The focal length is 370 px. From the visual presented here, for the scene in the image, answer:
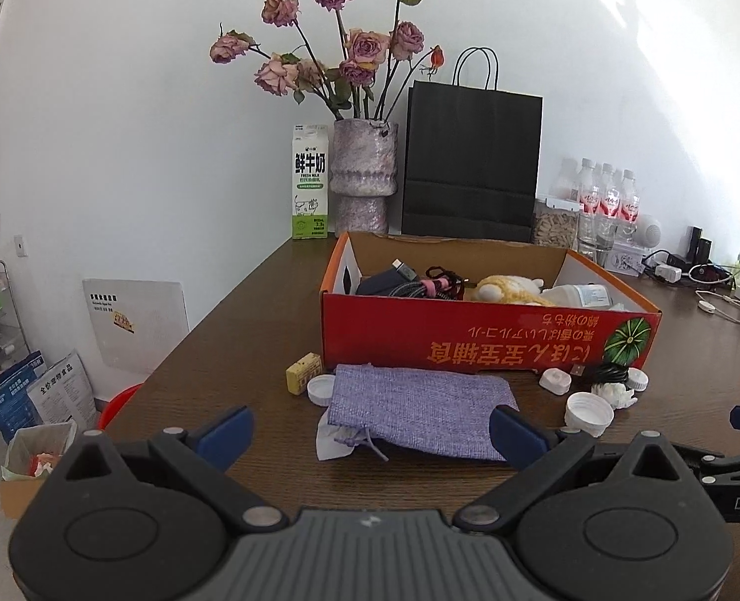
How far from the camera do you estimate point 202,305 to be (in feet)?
3.051

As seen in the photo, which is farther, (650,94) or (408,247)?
(650,94)

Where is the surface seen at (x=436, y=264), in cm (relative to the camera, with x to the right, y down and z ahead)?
(9.1, -4.9, 50.2)

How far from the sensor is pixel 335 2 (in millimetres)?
437

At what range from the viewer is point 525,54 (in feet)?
2.060

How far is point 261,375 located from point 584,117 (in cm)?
83.6

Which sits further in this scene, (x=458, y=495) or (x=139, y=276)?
(x=139, y=276)

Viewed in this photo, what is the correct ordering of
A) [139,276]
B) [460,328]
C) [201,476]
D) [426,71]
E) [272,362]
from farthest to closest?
[139,276] → [426,71] → [272,362] → [460,328] → [201,476]

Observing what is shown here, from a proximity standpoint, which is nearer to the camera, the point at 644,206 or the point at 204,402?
the point at 204,402

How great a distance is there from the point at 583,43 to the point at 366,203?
2.136ft

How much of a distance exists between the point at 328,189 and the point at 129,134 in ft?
1.958

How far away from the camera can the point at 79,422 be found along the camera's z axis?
1.004 meters

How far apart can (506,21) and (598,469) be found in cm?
87.5

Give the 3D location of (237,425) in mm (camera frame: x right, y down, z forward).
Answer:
(-46, 43, 118)

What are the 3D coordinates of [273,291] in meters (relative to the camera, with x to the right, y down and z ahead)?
(-0.126, -0.013, 0.477)

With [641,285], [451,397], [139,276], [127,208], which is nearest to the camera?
[451,397]

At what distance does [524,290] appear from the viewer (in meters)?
0.356

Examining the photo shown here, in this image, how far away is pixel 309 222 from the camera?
0.726m

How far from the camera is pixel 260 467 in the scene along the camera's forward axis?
0.686ft

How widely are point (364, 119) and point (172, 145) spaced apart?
504 mm

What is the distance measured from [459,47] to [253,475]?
825 millimetres

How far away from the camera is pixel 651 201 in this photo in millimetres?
711

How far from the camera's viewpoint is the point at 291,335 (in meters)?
0.368
